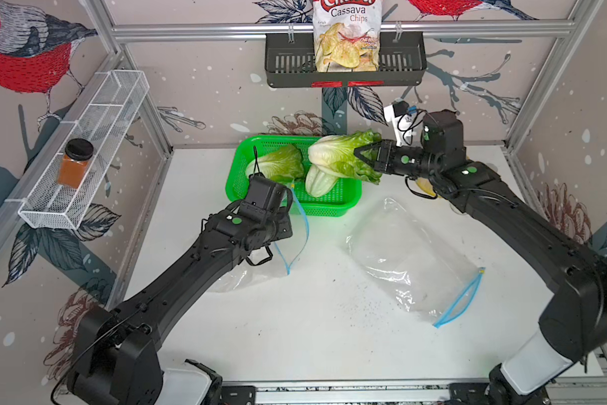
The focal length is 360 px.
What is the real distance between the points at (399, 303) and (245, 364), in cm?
38.1
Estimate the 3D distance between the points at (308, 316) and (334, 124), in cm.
63.0
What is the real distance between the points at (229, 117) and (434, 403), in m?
0.97
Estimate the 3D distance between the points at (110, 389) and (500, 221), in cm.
55.1
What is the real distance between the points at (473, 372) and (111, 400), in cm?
71.4
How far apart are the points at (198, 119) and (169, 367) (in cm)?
83.4
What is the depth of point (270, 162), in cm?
107.2
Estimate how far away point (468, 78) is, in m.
1.12
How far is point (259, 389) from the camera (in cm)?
78.5
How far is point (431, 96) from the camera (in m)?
1.17
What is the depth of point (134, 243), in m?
1.06
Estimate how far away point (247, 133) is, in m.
1.25
